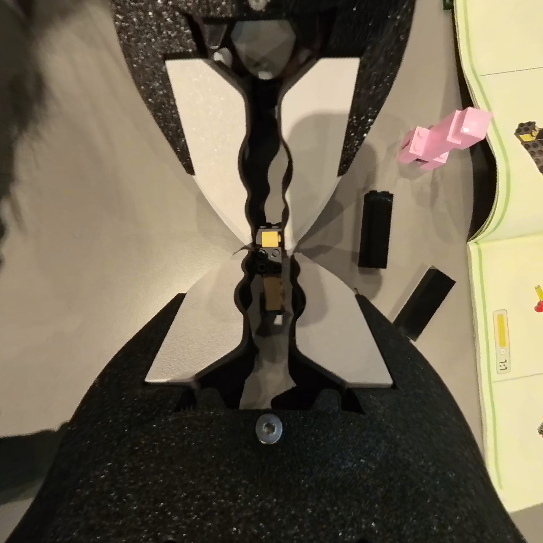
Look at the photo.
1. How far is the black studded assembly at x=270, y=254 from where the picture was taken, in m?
0.137 m
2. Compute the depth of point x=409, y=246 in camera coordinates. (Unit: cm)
15.8 cm
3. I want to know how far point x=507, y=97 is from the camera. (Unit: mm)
138 mm
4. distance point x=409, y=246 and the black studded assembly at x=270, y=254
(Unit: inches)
3.9 in
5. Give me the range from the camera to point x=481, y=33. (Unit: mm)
143 mm
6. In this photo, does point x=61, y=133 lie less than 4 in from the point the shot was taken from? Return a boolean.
false
